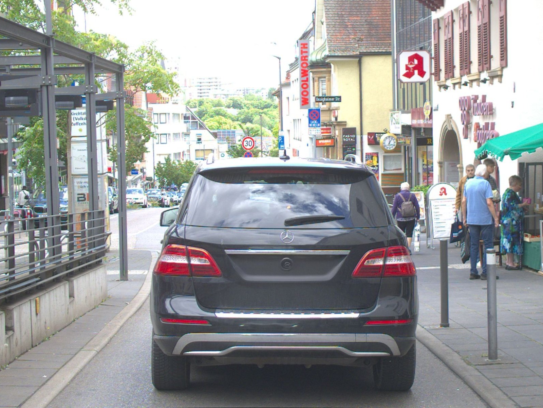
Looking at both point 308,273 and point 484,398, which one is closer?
point 308,273

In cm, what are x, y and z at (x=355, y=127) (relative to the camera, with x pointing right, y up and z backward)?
(404, 367, -5604)

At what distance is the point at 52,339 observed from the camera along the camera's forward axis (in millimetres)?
10999

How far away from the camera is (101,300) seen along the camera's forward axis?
14156mm

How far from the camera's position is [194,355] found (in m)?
7.64

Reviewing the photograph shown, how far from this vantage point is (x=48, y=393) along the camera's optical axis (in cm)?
841

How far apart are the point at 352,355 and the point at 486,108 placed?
16369mm

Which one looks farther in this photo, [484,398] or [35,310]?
[35,310]

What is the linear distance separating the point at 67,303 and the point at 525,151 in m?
8.40

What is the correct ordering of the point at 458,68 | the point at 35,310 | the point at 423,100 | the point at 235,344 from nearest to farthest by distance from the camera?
the point at 235,344 < the point at 35,310 < the point at 458,68 < the point at 423,100

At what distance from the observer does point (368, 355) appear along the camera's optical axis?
7.59 meters

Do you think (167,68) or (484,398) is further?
(167,68)

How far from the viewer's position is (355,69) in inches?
2200

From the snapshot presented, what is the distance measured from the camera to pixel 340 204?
7927mm

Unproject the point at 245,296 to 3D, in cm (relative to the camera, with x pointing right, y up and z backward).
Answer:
(-17, -61, -775)

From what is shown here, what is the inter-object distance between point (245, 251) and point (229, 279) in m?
0.22

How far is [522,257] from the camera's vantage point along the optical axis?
19.3 metres

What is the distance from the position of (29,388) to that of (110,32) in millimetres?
16190

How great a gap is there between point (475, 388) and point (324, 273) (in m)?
1.93

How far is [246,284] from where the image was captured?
774 cm

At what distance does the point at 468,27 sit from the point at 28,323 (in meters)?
18.3

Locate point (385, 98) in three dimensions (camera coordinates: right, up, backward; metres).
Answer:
(5.46, 5.06, -56.06)

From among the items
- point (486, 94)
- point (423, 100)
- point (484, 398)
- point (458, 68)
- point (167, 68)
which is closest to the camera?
point (484, 398)
